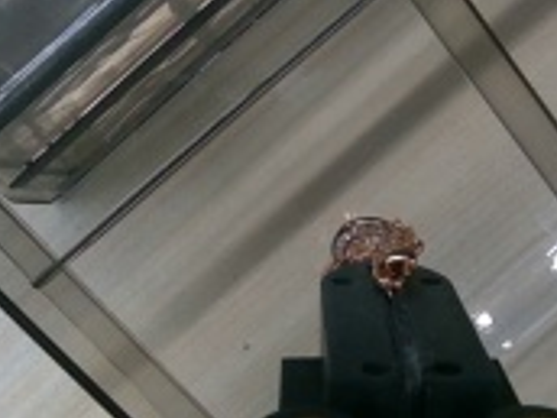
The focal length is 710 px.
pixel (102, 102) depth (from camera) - 184mm.
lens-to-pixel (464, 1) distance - 187mm.
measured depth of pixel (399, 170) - 188mm.
